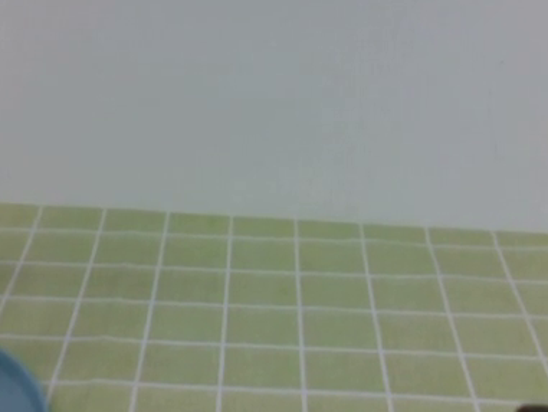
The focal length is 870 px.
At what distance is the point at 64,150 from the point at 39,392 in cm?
21.7

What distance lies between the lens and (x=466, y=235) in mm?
647

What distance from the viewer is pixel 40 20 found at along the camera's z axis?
57.7 centimetres

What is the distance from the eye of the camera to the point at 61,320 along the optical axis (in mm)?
537

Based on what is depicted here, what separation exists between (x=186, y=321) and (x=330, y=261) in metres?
0.12

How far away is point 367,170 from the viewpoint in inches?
25.01

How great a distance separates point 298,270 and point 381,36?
0.17 meters

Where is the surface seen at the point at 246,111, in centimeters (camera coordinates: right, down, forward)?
(-1.9, -6.6, 61.1)

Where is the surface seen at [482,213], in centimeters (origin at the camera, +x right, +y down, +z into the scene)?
(15.3, 0.6, 65.3)

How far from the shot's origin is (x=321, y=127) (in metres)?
0.62

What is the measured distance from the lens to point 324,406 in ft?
1.60

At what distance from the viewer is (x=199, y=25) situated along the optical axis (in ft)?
1.89

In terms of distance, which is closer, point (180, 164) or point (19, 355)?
point (19, 355)

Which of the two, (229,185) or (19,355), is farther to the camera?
(229,185)

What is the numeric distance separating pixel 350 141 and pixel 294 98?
2.06 inches

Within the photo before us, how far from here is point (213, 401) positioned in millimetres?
486

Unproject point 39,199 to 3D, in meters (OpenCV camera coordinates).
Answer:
(-0.178, -0.005, 0.652)

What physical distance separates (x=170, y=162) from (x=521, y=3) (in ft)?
0.85

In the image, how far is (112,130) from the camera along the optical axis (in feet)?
2.04

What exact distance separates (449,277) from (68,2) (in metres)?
0.32
